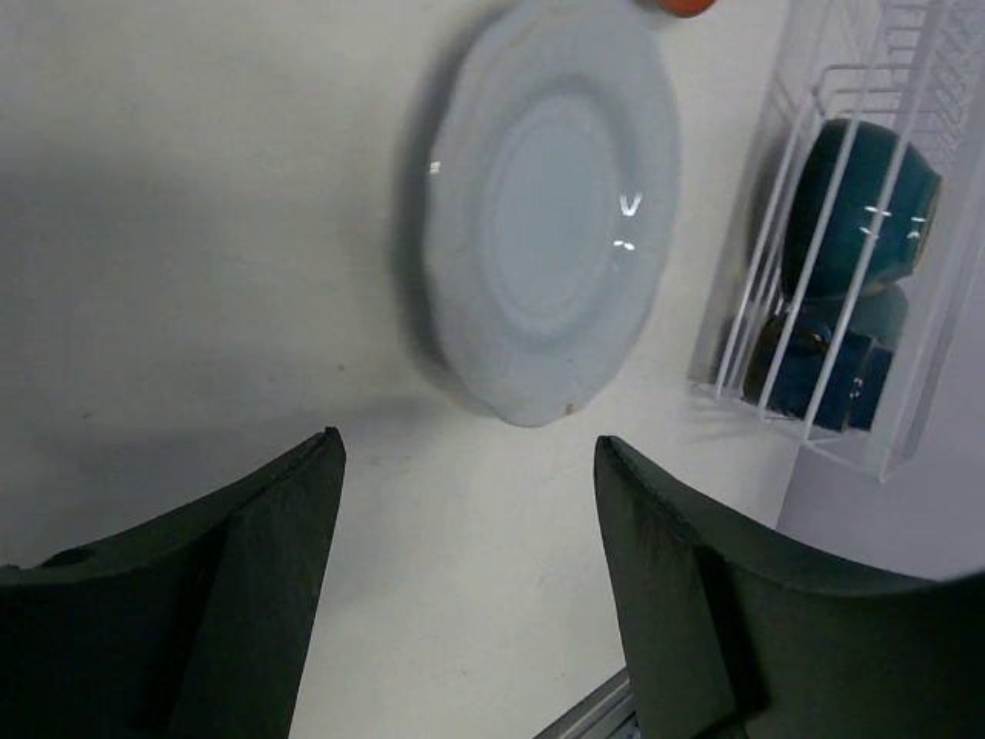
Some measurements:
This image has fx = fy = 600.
Question: Should a hand pushing the mug @ (901,239) toward the gripper rest on its right side, camera's view?
a: yes
b: no
Answer: a

Question: Suppose the mug @ (901,239) stays put and the gripper edges left from the camera's view. Does the gap between them shrink?
a: no
b: yes
Answer: a

